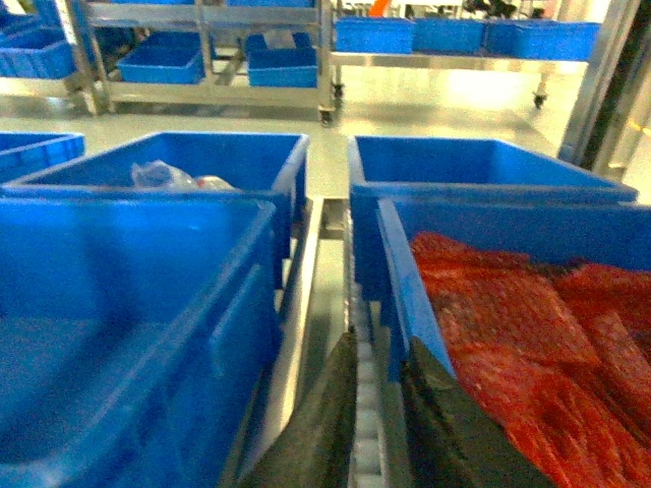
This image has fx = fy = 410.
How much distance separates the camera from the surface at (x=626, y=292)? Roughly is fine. 416 millimeters
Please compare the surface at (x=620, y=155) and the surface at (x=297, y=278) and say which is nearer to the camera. the surface at (x=297, y=278)
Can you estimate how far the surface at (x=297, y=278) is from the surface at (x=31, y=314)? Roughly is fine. 349 millimeters
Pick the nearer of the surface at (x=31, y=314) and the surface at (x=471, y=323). the surface at (x=471, y=323)
